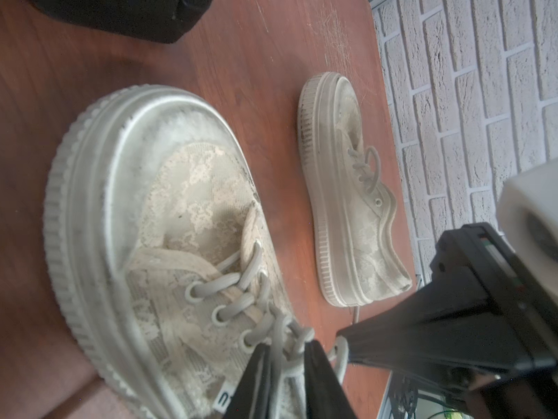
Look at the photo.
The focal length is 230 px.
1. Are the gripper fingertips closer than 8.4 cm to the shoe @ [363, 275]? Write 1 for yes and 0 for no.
0
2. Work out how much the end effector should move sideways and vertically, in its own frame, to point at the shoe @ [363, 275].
7.5 cm right, 7.1 cm down
